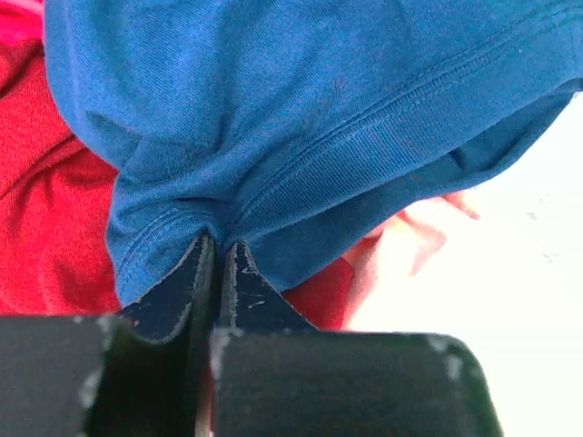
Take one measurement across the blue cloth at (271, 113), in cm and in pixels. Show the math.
Real size ≈ 17.4 cm
Opposite edges: (62, 113), (557, 113)
Size in pixels = 557 − 62 = 495 px
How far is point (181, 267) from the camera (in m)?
0.110
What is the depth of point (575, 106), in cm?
16.4
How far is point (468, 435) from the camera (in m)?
0.029
